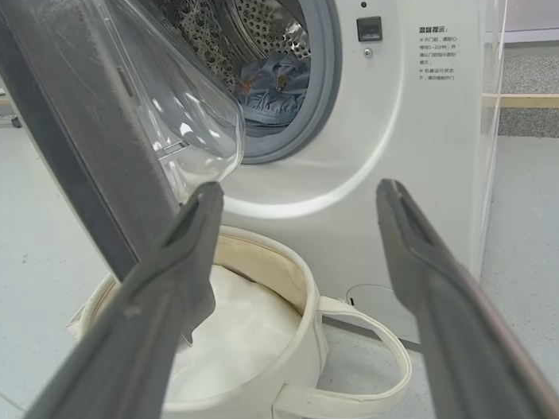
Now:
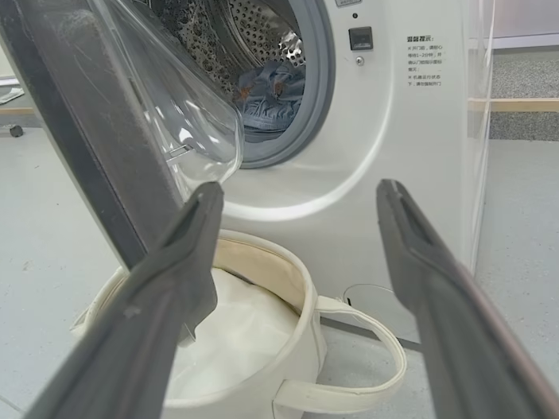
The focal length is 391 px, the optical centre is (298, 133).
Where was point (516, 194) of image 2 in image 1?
[524, 192]
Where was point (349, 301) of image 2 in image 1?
[352, 302]
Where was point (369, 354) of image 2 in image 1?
[371, 356]
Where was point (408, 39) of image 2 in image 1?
[420, 30]
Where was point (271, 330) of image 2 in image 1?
[272, 330]
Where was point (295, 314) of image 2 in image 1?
[297, 314]
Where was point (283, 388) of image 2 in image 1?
[283, 393]
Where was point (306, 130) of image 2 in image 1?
[310, 125]
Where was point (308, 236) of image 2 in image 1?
[311, 234]
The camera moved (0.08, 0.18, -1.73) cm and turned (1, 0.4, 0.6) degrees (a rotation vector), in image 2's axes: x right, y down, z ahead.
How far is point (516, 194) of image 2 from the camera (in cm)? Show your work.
Match in image 1: (524, 192)
Lens distortion: small
With the camera's turn undone = (524, 192) rotated by (-1, -0.4, -0.6) degrees = (522, 196)
Parallax in x = 522 - 516 = 6 px, too small to triangulate
Depth: about 73.8 cm
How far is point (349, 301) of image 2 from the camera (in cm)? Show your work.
Match in image 1: (352, 302)
Lens distortion: small
With the camera's turn undone = (352, 302) rotated by (-1, -0.4, -0.6) degrees = (351, 309)
Parallax in y = 309 - 301 = 8 px, too small to triangulate
Depth: about 53.0 cm
